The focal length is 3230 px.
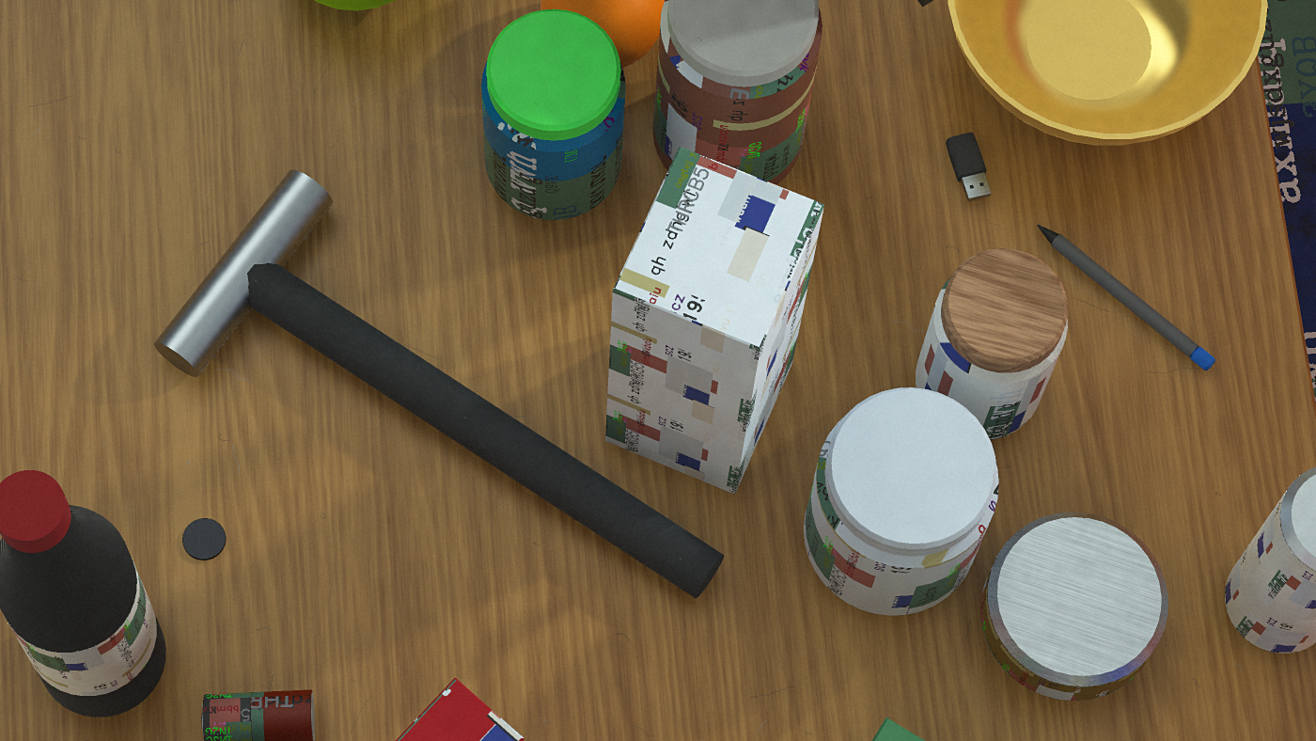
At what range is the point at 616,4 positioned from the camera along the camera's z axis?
1.584m

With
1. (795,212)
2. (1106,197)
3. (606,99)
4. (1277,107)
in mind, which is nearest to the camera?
(795,212)

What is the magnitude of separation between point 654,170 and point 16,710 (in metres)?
0.408

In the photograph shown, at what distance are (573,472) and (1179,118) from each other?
1.148 ft

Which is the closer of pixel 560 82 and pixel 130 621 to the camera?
pixel 130 621

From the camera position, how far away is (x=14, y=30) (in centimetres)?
163.1

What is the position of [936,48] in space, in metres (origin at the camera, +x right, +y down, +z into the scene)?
(0.142, -0.164, 1.644)

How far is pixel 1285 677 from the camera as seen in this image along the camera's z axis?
1535mm

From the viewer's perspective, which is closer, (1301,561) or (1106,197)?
(1301,561)

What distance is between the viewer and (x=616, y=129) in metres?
1.539

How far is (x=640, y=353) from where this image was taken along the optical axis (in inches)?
56.47

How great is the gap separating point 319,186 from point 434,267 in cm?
6.9

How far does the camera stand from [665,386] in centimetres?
145.9

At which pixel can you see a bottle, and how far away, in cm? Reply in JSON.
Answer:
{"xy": [75, 600], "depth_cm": 136.4}

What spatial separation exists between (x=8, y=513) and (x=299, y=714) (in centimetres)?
23.2

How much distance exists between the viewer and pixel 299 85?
1.625 metres

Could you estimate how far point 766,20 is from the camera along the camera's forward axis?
148.6 cm

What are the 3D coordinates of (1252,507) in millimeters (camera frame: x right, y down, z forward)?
(288, 66, 1564)
